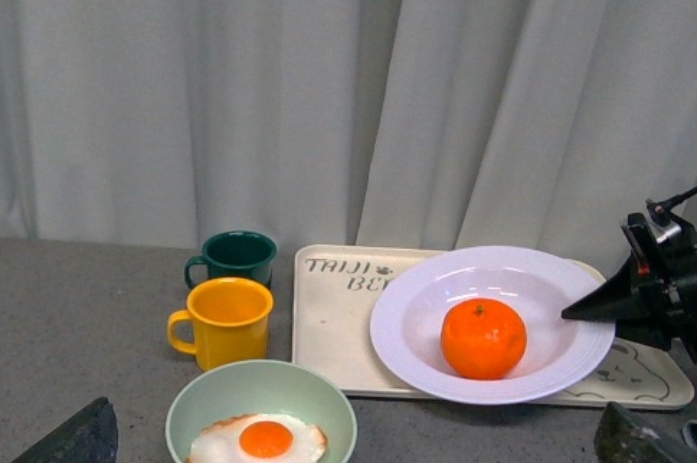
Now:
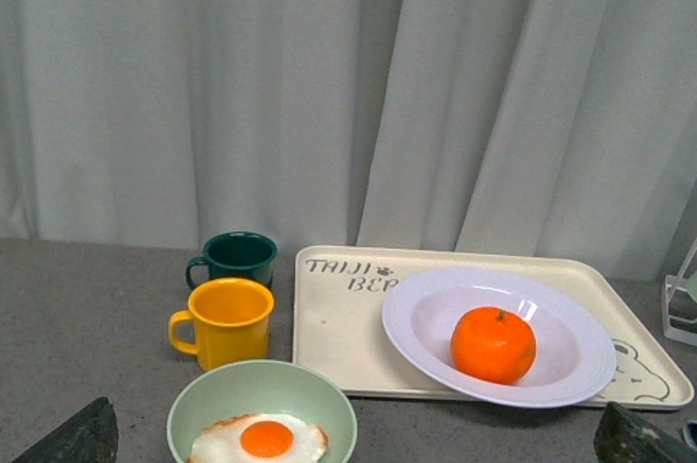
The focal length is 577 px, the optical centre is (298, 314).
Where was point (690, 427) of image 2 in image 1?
[690, 428]
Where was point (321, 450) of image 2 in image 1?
[321, 451]
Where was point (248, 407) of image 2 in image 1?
[247, 407]
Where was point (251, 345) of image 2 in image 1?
[250, 345]
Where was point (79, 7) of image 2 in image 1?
[78, 5]
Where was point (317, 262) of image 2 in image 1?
[316, 261]
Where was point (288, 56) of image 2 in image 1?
[287, 55]
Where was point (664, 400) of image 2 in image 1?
[664, 400]
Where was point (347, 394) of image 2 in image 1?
[347, 394]
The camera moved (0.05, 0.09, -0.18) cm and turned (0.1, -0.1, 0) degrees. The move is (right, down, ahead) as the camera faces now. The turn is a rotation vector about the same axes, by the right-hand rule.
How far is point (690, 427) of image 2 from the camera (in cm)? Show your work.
Same point in image 1: (690, 428)
Lens distortion: small
Corrected for the turn = (690, 428) rotated by (-0.1, 0.1, 0) degrees = (692, 429)
Shift in x = 692 - 690 = 2 px, too small to triangulate
Depth by eye ~ 50.3 cm
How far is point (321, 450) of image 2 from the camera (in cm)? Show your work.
Same point in image 1: (321, 451)
Lens distortion: small
Corrected for the turn = (321, 451) rotated by (-0.1, 0.1, 0) degrees = (322, 452)
Shift in y = 452 - 450 = 2 px, too small to triangulate
Depth by eye ~ 43.5 cm
